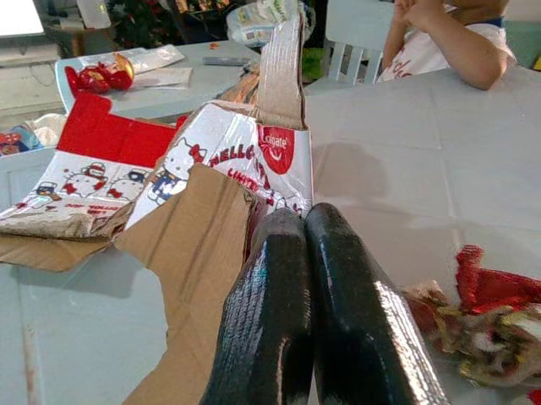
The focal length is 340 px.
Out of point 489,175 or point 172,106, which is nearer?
point 489,175

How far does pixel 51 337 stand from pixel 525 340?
0.22 meters

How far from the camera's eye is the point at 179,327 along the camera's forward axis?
132 mm

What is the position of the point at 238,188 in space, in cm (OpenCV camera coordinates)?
(-1.2, -0.3, 13.0)

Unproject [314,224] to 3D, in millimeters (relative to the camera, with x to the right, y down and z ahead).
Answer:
(12, 7, 87)

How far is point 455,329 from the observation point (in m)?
0.17

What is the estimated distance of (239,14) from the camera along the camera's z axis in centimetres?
160.1

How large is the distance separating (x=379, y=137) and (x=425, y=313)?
206 mm

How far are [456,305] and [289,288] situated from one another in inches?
6.35

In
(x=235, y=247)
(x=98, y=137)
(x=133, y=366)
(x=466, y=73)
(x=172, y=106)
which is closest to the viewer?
(x=235, y=247)

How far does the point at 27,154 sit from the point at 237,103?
198 mm

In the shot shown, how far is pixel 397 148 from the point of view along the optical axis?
0.33 m

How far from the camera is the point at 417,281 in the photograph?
0.20 metres

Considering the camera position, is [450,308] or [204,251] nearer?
[204,251]

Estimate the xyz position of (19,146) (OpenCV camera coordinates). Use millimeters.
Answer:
(-932, -185, 1280)

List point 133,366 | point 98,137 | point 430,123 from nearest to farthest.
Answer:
point 133,366 < point 98,137 < point 430,123

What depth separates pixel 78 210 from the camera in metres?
0.22

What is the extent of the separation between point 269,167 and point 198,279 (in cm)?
5.2

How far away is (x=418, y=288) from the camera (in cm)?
19.5

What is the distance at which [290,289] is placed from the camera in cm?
6.2

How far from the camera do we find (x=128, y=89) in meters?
1.01

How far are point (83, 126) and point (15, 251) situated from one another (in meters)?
0.11
